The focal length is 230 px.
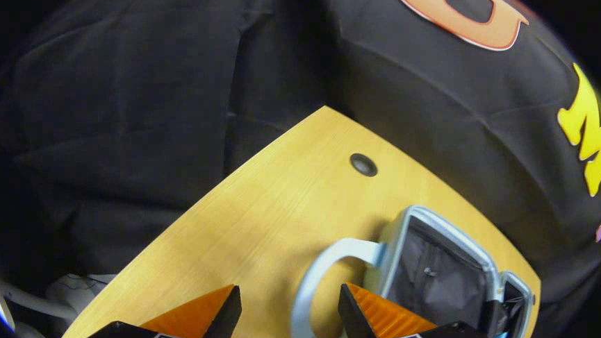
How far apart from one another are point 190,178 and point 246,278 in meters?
0.467

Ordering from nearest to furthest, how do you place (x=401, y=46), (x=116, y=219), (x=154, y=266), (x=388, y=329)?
(x=388, y=329) → (x=154, y=266) → (x=401, y=46) → (x=116, y=219)

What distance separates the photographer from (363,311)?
92 millimetres

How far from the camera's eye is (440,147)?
15.97 inches

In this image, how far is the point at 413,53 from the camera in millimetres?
322

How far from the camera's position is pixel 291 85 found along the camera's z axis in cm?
47.2

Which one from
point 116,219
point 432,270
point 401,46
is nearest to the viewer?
point 432,270

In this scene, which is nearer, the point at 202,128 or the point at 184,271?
the point at 184,271

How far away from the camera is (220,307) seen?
0.094 m

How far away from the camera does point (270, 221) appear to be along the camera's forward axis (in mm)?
220

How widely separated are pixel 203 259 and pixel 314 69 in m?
0.440

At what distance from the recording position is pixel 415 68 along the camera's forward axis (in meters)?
0.338

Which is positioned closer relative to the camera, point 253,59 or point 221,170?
point 253,59

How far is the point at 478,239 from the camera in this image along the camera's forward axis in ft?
1.142

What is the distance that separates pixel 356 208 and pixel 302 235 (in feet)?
0.313

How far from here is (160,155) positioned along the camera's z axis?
1.471 ft

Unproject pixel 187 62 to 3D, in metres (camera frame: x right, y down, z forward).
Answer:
(-0.208, -0.239, 0.340)

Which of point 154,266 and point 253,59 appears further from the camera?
point 253,59

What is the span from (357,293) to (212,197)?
172 mm

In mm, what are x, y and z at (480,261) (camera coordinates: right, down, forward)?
(258, 134, 210)

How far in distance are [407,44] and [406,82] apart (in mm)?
91

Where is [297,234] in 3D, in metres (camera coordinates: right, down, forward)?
(-0.003, 0.077, 0.222)

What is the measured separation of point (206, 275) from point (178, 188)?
465mm
